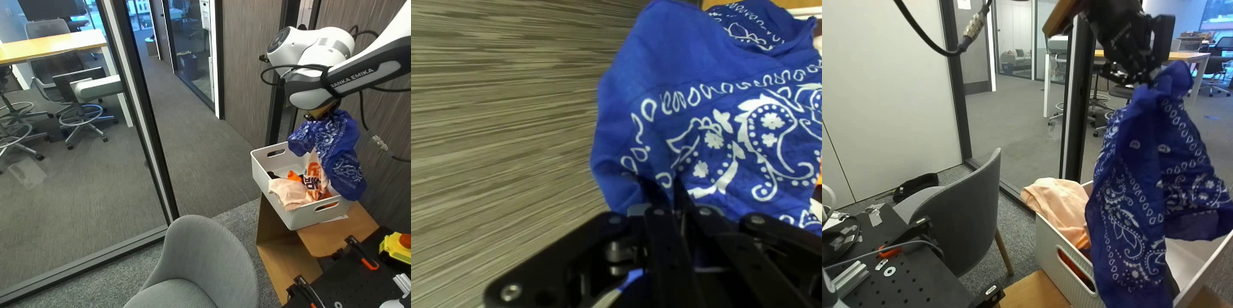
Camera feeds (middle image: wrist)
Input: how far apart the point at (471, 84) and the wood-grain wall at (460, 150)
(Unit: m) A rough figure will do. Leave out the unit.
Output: 0.09
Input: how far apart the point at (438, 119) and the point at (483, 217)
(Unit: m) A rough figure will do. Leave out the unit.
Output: 0.15
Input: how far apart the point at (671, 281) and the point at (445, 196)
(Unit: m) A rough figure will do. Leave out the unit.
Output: 0.40
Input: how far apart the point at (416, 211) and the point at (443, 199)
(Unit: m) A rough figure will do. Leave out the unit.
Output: 0.03
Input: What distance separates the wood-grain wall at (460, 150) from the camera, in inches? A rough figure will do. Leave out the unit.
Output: 16
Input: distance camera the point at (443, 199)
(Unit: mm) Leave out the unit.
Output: 401
